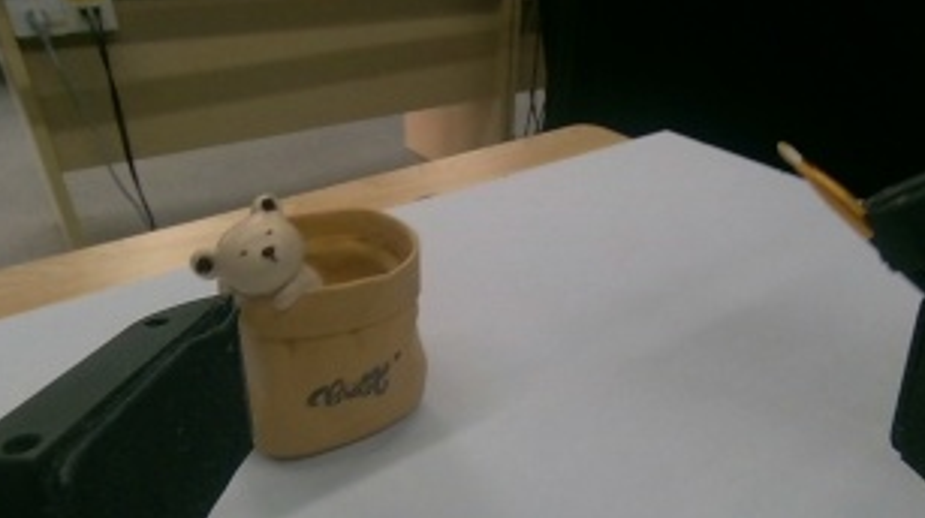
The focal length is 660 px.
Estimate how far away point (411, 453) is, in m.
0.269
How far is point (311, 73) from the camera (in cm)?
159.0
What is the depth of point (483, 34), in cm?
182.9
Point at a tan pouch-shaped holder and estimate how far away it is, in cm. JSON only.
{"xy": [335, 362], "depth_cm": 24.1}
